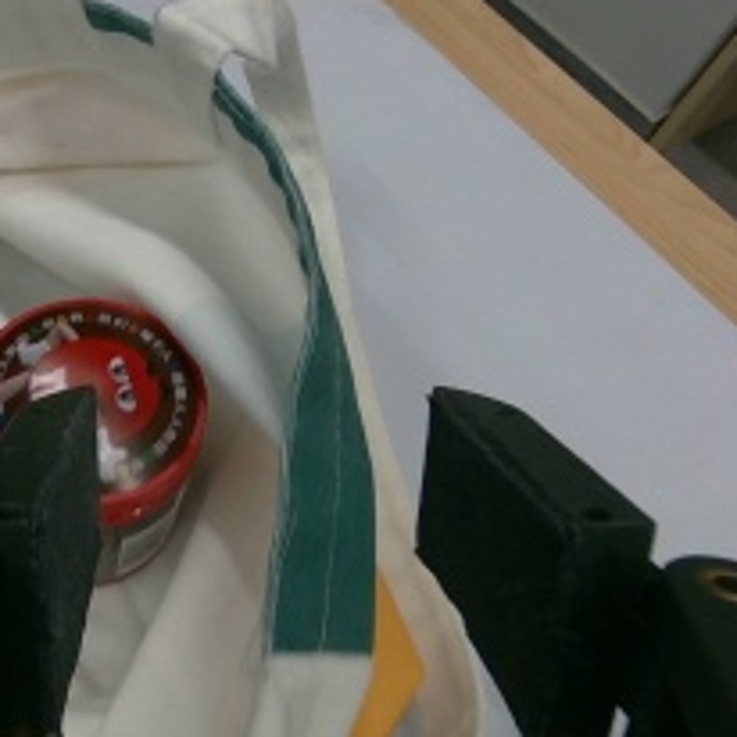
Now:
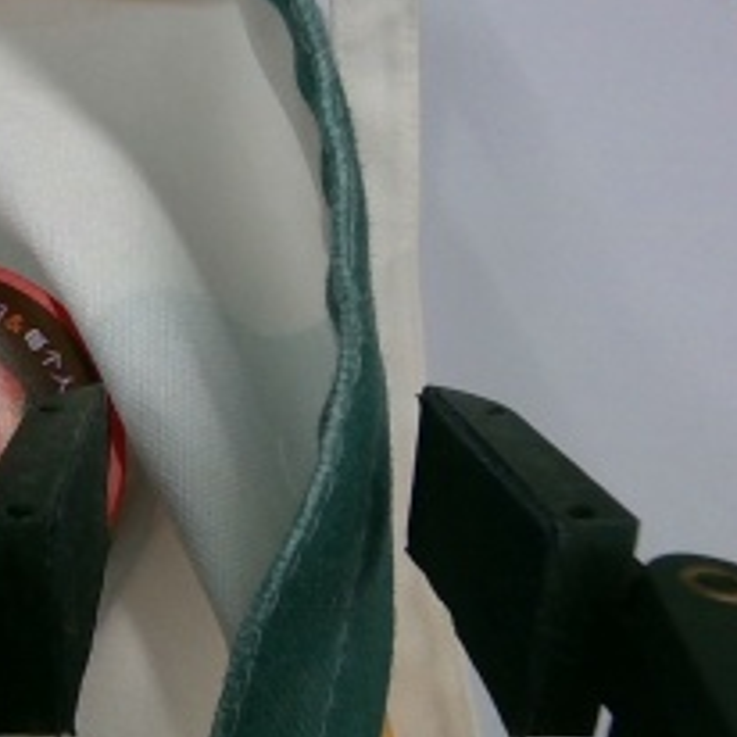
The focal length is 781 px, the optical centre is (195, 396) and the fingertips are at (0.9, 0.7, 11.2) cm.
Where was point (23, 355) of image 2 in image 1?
[141, 343]
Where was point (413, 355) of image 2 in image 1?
[363, 374]
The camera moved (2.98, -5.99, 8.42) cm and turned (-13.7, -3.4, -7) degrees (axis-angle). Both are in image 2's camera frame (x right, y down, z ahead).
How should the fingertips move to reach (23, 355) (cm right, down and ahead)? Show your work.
Same point in image 1: (141, 343)
Lens distortion: small
Without the rotation = (141, 343) rotated by (13.7, 3.4, 7) degrees = (205, 146)
Shift in y = 146 - 355 = -209 px
Pixels from centre = 146 - 396 = -250 px
Depth = (focal length · move down - pixels from centre · move ahead) / shift = (781 · (-5.99) - (-250) · 8.42) / (-209) = (-4678.19 - (-2105)) / (-209) = -2573.19 / (-209) = 12.3 cm
Right of the camera = (x - centre x) · depth / focal length = (23 - 195) · 12.3 / 781 = -2.7 cm
Down from the camera = (y - centre y) · depth / focal length = (355 - 396) · 12.3 / 781 = -0.6 cm
From the fingertips = (right, down, depth) - fingertips = (-2.7, -0.6, 12.3) - (0.9, 0.7, 11.2) = (-3.6, -1.3, 1.1) cm
Between the fingers? maybe
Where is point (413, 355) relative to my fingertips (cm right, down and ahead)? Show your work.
Same point in image 1: (363, 374)
Lens distortion: small
Without the rotation = (363, 374) rotated by (13.7, 3.4, 7) degrees = (432, 206)
Shift in y = 206 - 355 = -149 px
Pixels from centre = 206 - 396 = -190 px
Depth = (focal length · move down - pixels from centre · move ahead) / shift = (781 · (-5.99) - (-190) · 8.42) / (-149) = (-4678.19 - (-1599.8)) / (-149) = -3078.39 / (-149) = 20.7 cm
Right of the camera = (x - centre x) · depth / focal length = (413 - 195) · 20.7 / 781 = 5.8 cm
Down from the camera = (y - centre y) · depth / focal length = (355 - 396) · 20.7 / 781 = -1.1 cm
From the fingertips = (right, down, depth) - fingertips = (5.8, -1.1, 20.7) - (0.9, 0.7, 11.2) = (4.9, -1.8, 9.5) cm
Between the fingers? no
